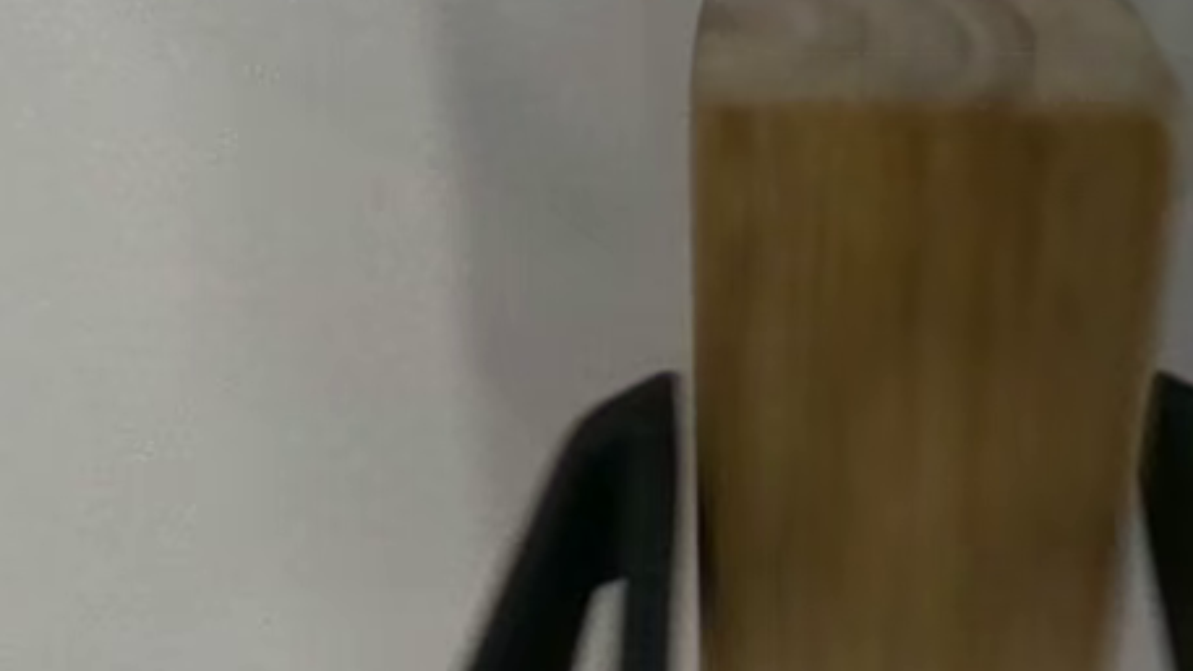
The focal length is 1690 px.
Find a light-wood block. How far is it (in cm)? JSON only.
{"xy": [925, 108], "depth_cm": 9.2}
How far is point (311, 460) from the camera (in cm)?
14.6
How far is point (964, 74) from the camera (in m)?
0.096
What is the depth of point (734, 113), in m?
0.093
